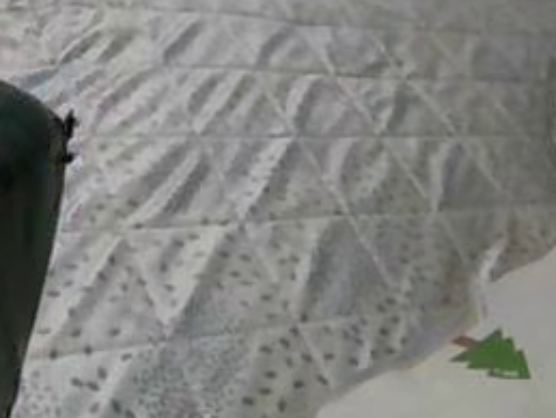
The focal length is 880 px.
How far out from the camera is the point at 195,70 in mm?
835

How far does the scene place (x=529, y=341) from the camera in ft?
1.726

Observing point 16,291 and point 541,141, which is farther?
point 541,141

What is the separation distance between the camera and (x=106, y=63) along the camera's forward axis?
79.5 centimetres

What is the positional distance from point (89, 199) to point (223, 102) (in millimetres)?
191

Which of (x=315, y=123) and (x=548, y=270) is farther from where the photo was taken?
(x=315, y=123)

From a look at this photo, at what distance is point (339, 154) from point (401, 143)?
8.1 centimetres

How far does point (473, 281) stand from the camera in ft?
2.476

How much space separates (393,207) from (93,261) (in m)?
0.281

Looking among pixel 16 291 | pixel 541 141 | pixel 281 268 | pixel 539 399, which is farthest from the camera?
pixel 541 141

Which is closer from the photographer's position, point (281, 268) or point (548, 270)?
point (548, 270)

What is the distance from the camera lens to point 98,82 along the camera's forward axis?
774mm

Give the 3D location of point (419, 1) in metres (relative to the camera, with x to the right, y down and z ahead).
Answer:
(0.180, -0.265, 1.101)

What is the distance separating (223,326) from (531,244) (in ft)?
1.105

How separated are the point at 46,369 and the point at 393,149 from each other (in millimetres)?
416

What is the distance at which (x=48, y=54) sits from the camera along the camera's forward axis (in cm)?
77.9

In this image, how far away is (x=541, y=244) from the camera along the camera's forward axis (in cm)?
82.7

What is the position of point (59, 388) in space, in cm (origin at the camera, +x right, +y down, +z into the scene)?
(-13.2, 10.7, 55.3)

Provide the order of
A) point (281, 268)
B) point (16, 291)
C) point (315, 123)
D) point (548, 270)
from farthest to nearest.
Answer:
point (315, 123), point (281, 268), point (548, 270), point (16, 291)

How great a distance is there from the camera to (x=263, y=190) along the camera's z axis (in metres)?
0.743

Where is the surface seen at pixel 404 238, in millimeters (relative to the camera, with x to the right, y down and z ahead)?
(108, 24, 762)

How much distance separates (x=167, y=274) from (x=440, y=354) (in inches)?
8.27

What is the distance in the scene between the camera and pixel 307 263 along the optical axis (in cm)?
70.0
